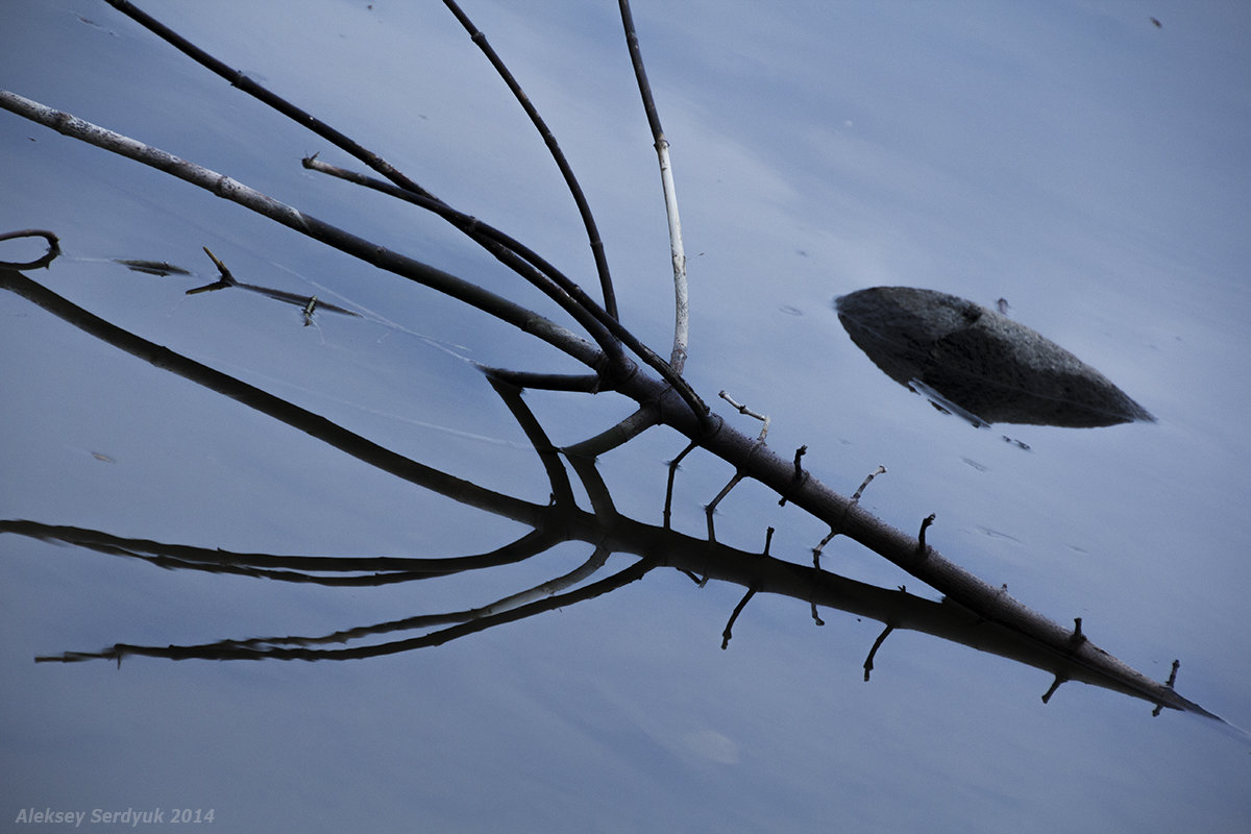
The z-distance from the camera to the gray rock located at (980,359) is 127cm.
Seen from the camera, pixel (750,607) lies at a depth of 89cm.
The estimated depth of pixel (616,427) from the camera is 96cm.
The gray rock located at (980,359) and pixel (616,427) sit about 43cm from each other.
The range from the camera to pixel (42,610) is 74cm.
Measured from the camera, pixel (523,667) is 80cm away.
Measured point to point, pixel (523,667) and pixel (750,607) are 15cm apart.
